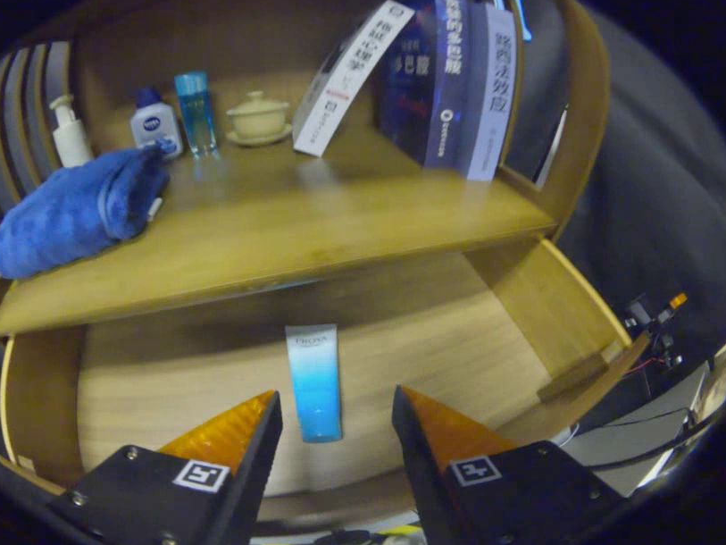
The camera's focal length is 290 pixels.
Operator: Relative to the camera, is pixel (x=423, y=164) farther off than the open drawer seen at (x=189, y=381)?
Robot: yes
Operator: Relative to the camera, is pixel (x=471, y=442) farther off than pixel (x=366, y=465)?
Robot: no
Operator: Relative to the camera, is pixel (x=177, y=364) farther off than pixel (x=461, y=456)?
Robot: yes
